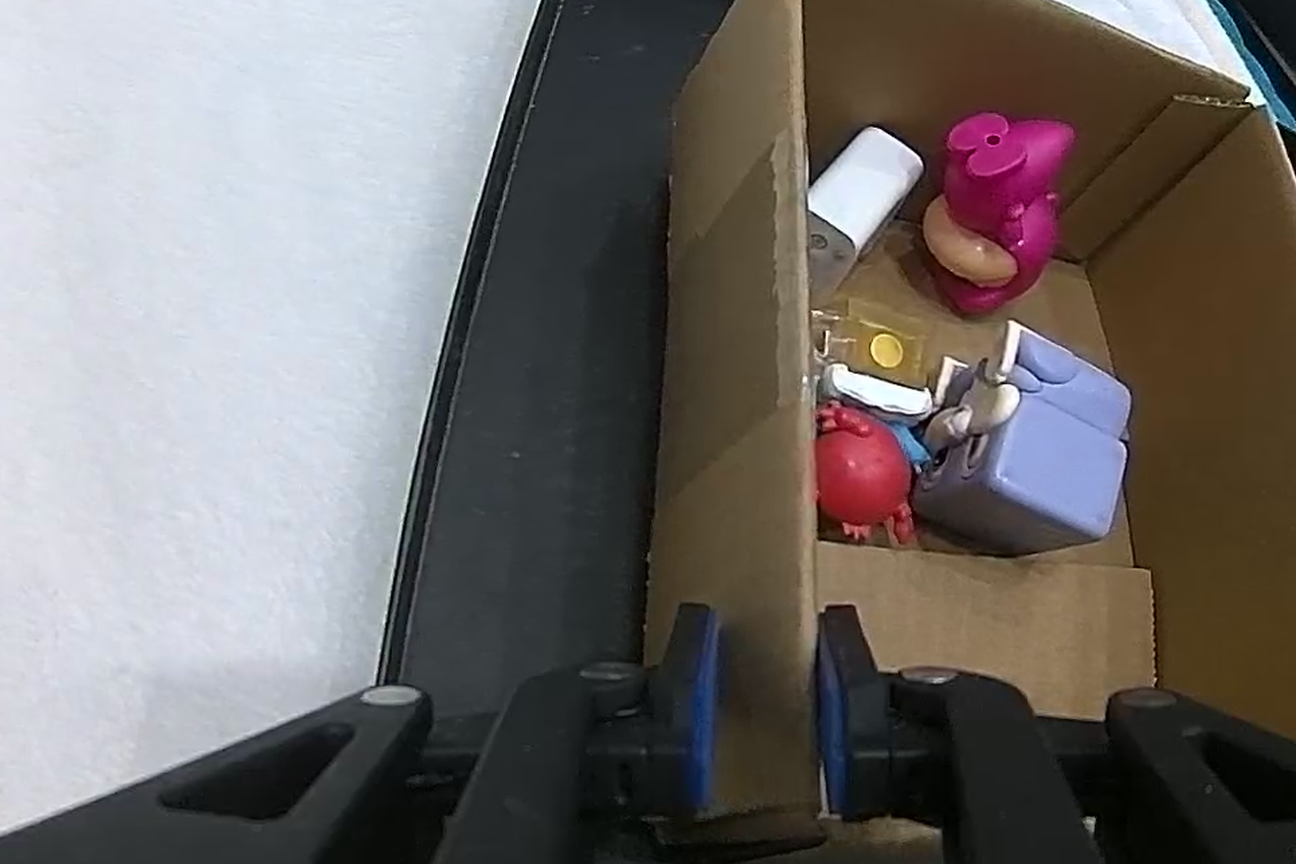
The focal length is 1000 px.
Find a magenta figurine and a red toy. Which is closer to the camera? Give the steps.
Magenta figurine: at (993, 218), depth ≈ 27.5 cm
Red toy: at (865, 479), depth ≈ 24.4 cm
Comparison: 24.4 < 27.5
Answer: red toy
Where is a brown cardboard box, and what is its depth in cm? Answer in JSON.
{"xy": [1246, 575], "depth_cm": 24.3}
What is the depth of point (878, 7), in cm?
24.5
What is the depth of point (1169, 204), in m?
0.303
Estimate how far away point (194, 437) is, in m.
0.217
